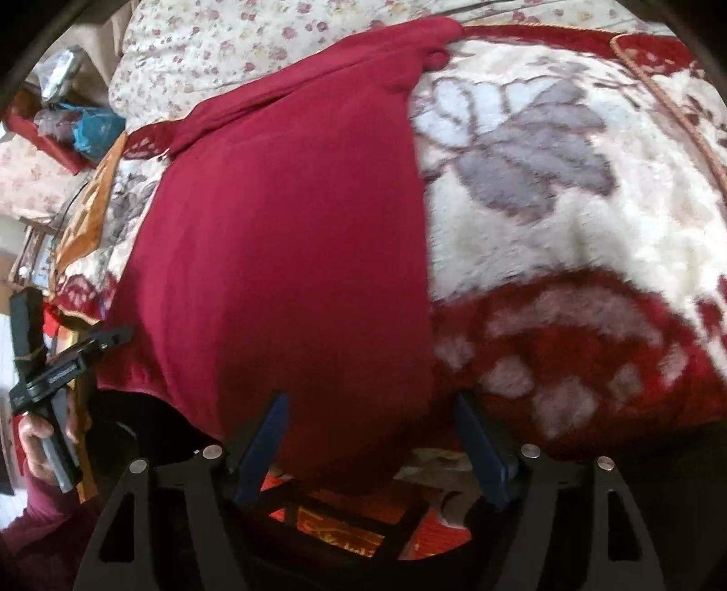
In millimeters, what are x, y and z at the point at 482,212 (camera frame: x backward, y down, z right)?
(-111, -49, 52)

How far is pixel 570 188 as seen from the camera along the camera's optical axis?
9.3cm

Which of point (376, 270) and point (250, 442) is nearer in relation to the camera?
point (250, 442)

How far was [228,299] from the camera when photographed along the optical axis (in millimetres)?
156

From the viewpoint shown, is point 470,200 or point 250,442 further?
point 470,200

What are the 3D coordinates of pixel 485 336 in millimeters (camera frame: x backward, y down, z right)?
(-105, 5, 48)

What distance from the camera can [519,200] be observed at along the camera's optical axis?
4.08 inches

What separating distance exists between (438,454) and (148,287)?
11.36 inches

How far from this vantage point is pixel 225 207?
0.176m

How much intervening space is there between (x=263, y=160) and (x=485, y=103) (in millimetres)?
155

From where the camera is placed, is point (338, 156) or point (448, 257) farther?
point (338, 156)

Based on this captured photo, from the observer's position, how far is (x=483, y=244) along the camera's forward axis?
0.108 metres

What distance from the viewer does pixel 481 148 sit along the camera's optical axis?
117 millimetres

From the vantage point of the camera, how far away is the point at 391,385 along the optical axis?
0.390 feet

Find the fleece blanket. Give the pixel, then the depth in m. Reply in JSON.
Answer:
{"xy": [568, 205], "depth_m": 0.093}

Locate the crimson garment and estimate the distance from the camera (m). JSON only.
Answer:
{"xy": [282, 255], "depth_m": 0.144}

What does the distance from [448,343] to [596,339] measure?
6.4 cm

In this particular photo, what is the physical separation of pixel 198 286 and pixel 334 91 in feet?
0.596

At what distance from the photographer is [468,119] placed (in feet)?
0.406
